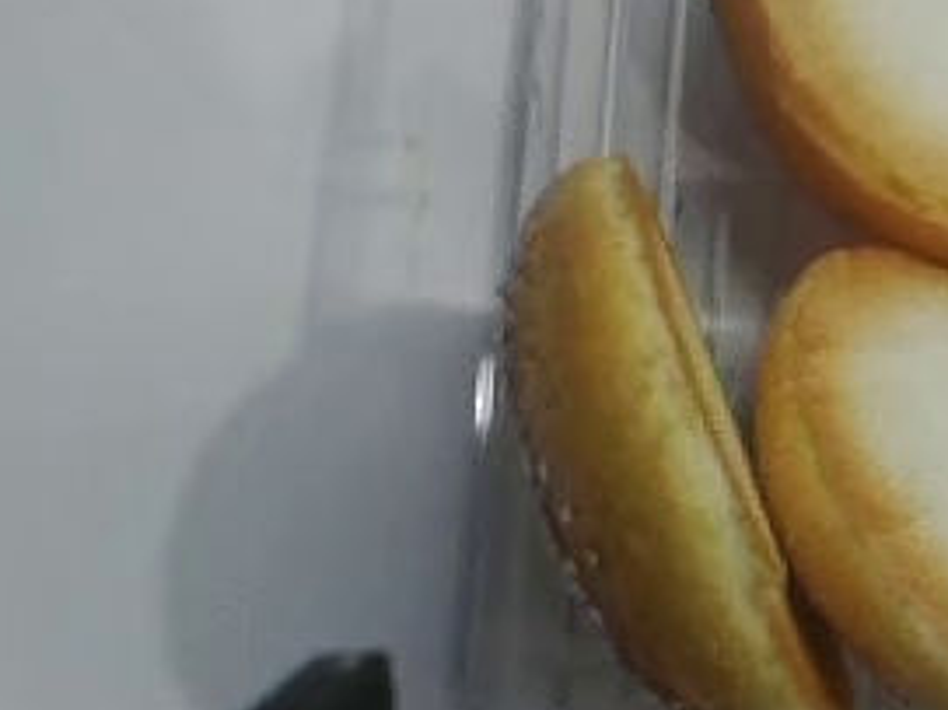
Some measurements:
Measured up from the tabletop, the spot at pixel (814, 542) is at 6.9 cm.
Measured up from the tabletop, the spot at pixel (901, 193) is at 4.5 cm.
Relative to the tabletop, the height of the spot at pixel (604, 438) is 9.5 cm.
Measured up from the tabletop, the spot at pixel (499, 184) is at 0.0 cm.
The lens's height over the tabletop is 30.6 cm.
